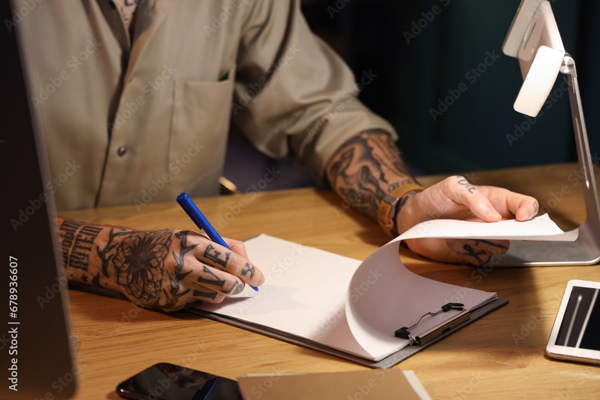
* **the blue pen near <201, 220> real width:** 12 mm.
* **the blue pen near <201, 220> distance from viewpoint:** 851 mm.
